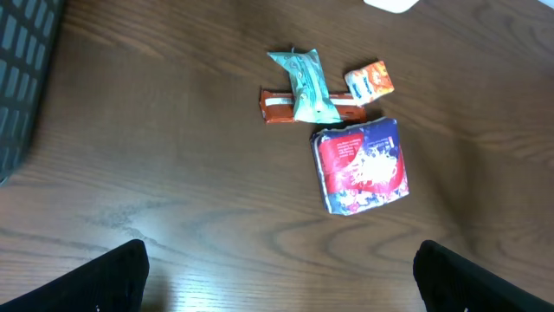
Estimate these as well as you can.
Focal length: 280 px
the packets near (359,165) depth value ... 0.404 metres
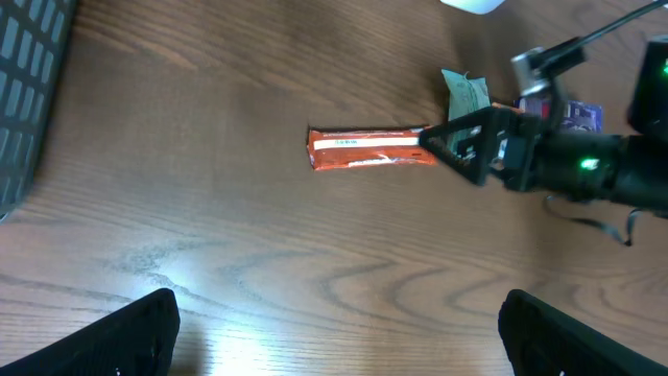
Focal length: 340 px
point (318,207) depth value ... 0.418 metres
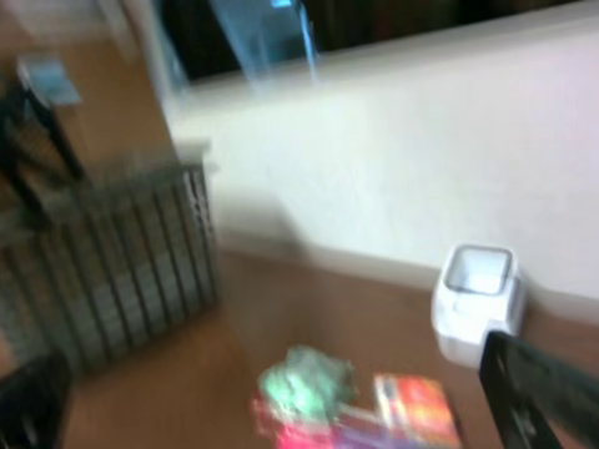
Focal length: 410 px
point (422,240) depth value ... 0.716 metres
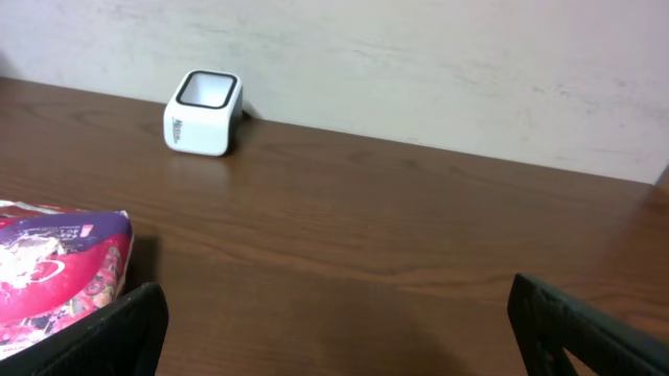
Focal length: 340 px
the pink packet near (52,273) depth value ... 0.209 metres
